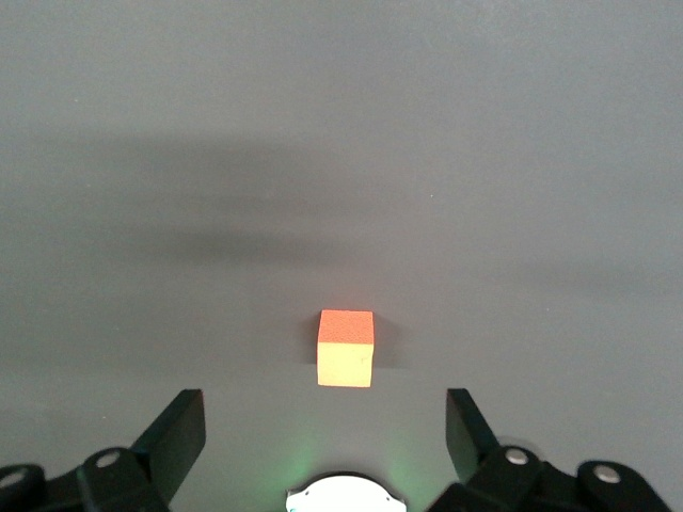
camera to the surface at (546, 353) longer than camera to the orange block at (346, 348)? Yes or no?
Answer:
Yes
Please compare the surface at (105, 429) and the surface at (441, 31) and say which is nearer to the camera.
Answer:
The surface at (441, 31)
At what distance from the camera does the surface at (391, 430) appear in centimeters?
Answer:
58.2 cm
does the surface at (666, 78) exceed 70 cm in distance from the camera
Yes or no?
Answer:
No
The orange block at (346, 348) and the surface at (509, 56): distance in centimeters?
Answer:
32.1 cm
